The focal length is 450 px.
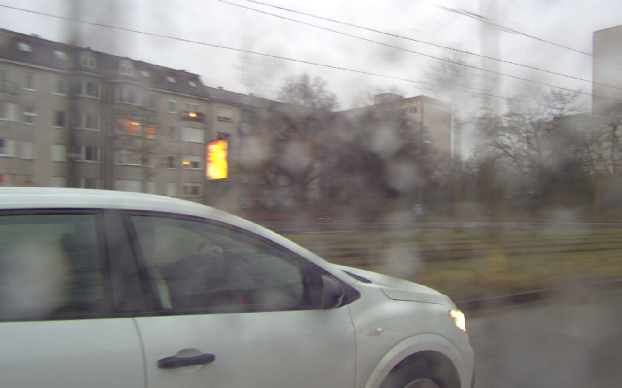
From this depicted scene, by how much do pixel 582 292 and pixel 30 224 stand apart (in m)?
7.97

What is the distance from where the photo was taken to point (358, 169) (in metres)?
40.0

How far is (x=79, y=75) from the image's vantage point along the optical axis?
4.47m

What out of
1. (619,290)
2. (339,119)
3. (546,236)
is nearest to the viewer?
(619,290)

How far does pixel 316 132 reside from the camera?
3770cm

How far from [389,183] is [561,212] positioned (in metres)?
16.6

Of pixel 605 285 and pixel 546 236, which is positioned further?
pixel 546 236

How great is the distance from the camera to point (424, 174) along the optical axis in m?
41.2

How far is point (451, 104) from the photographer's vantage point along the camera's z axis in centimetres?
2101

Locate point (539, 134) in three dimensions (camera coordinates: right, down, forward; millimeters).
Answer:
(21408, -5343, 41814)

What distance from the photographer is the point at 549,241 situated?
15.1m

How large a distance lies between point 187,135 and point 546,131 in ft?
118

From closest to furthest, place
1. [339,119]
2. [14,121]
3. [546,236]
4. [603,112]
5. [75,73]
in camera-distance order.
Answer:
[75,73]
[546,236]
[603,112]
[339,119]
[14,121]

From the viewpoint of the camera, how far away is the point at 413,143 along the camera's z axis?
1580 inches

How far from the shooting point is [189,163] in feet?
159

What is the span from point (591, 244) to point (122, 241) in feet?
52.5

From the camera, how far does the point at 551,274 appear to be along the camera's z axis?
25.7 ft

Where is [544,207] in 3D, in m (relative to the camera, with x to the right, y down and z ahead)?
(22.98, 1.22, 43.87)

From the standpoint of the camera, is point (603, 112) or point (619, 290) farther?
point (603, 112)

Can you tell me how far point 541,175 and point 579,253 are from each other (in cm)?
3690

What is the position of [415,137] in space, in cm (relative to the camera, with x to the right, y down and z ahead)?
(861, -449, 3657)

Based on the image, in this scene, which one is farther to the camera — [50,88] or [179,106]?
[179,106]

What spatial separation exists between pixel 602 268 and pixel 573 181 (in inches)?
1809
